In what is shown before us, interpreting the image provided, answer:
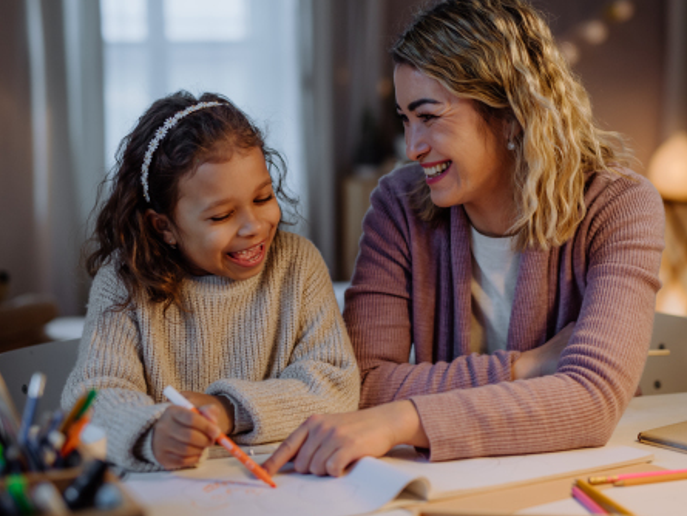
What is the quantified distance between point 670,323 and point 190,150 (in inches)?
35.2

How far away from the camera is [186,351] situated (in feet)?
3.98

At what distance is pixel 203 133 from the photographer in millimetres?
1189

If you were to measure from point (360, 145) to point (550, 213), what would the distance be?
9.68 feet

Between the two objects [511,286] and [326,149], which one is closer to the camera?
[511,286]

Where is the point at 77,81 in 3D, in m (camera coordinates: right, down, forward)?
(-1.20, -0.80, 3.89)

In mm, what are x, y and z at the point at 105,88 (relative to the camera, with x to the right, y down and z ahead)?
(-1082, -770, 3931)

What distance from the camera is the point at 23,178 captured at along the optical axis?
12.8 feet

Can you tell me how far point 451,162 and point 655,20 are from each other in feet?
12.7

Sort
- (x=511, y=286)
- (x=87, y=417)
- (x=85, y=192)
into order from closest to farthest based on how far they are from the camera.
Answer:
(x=87, y=417) → (x=511, y=286) → (x=85, y=192)

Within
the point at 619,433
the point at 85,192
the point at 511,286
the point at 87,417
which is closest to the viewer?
the point at 87,417

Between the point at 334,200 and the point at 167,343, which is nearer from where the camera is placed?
the point at 167,343

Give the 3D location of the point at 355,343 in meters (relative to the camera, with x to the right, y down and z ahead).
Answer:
(0.02, 0.13, 1.35)

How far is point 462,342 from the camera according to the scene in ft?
4.57

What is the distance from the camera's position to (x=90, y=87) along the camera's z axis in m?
3.89

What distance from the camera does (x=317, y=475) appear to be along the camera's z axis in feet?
3.11

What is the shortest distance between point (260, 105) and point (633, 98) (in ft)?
6.83

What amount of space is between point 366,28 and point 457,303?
3102mm

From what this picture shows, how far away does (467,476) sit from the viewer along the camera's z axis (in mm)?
956

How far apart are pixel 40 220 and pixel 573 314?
3.10 metres

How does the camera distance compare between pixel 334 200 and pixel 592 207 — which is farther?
pixel 334 200

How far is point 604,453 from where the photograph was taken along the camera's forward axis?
104cm

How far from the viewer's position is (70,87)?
3.90 metres
